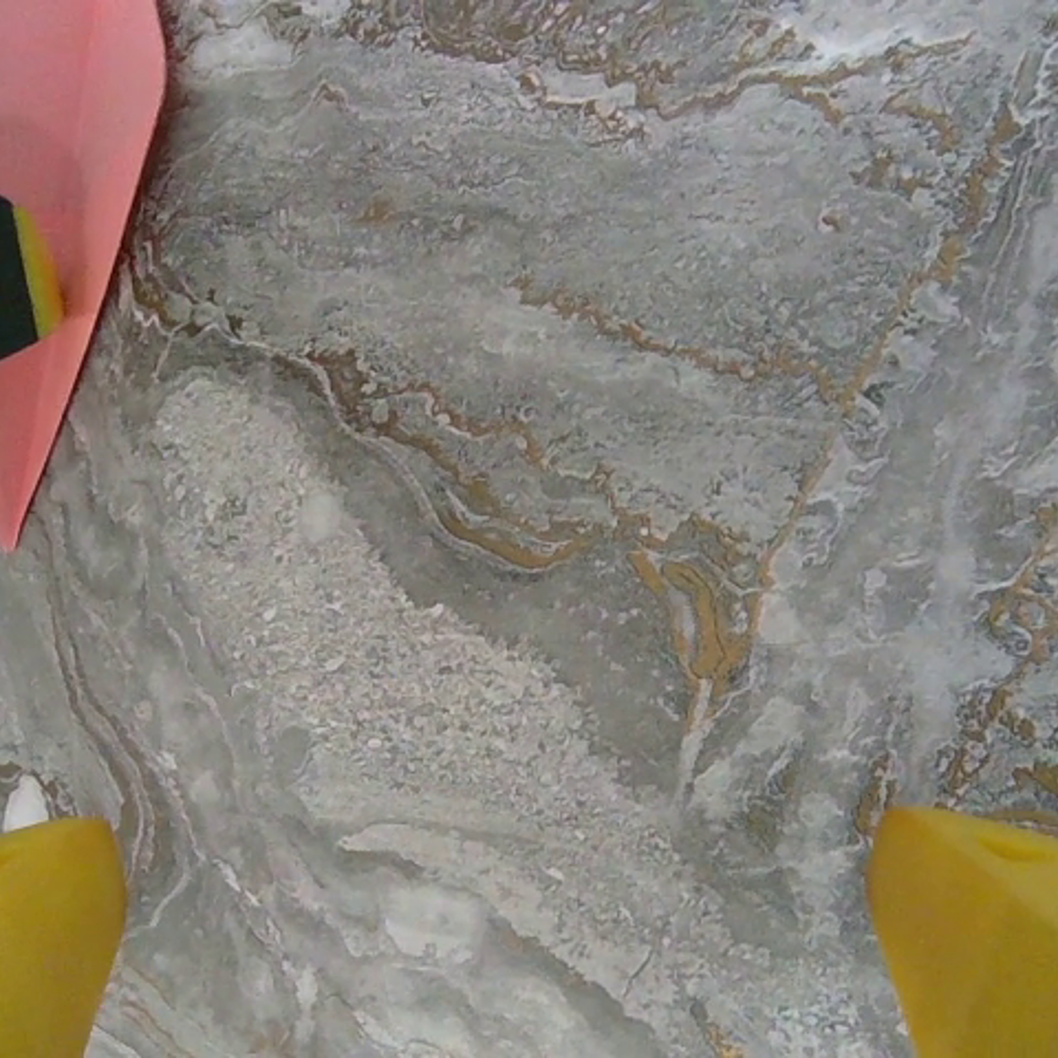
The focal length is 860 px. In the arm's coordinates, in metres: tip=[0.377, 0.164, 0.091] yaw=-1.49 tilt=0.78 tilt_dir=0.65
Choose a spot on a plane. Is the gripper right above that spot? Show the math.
Plane: at (69, 113)
Where the gripper would land: (687, 788)
Offset right in the picture ≈ -0.181 m
Offset up in the picture ≈ 0.200 m
Picture right, in the arm's axes = (cos(yaw), sin(yaw)) = (cos(-1.49), sin(-1.49)) = (0.081, -0.997)
Picture up, in the arm's axes = (-sin(yaw), cos(yaw)) = (0.997, 0.081)
Move = offset right × picture right + offset up × picture up = -0.181 × (0.081, -0.997) + 0.200 × (0.997, 0.081) = (0.185, 0.197) m
Target = tip + move = (0.377, 0.164) + (0.185, 0.197) = (0.562, 0.361) m
Distance to move = √(0.185² + 0.197²) = 0.270 m
Lined up (within 0.02 m)? 0.270 ≥ 0.02, so no
